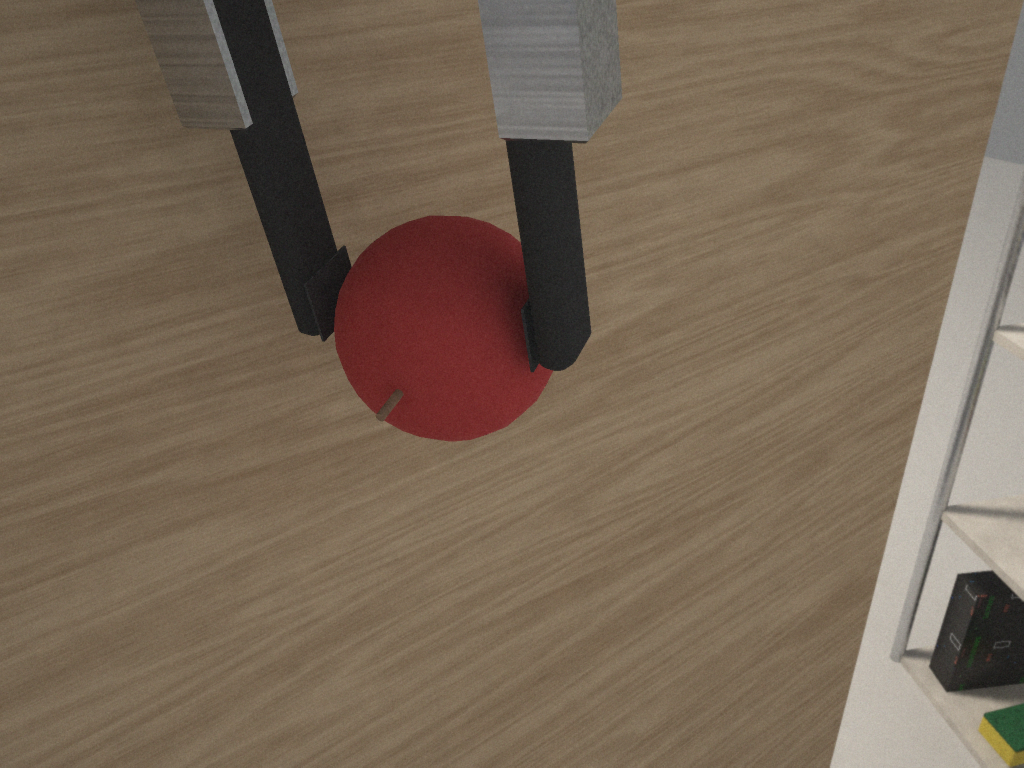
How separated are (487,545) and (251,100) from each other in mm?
241

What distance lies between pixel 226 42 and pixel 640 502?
323 millimetres

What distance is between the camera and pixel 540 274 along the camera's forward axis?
209 mm

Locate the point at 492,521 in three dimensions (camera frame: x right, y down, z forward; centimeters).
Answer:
(-0.9, 6.1, 40.0)

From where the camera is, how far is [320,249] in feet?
0.814

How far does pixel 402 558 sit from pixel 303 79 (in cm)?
19.5

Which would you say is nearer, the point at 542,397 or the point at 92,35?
the point at 92,35

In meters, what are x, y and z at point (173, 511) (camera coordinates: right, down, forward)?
(-0.112, 0.042, 0.298)

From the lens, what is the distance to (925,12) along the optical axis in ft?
1.477

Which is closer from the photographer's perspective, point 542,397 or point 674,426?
point 542,397

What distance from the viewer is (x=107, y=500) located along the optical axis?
282 millimetres

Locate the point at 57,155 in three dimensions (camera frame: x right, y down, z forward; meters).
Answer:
(-0.119, -0.060, 0.235)

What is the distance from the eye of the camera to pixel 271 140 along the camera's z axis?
0.733 ft

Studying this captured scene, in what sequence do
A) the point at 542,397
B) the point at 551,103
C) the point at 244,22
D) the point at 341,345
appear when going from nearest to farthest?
the point at 551,103 < the point at 244,22 < the point at 341,345 < the point at 542,397

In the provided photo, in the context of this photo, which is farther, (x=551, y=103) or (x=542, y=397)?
(x=542, y=397)

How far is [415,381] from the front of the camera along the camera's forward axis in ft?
0.752

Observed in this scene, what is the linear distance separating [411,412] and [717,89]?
0.224 m

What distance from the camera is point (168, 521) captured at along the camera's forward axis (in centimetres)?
29.8

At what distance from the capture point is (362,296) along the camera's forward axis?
0.231m

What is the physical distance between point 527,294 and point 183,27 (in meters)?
0.102

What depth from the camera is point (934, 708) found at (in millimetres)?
1437

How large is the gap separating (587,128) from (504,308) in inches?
2.32

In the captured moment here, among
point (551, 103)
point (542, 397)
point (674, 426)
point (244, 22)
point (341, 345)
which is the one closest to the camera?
point (551, 103)
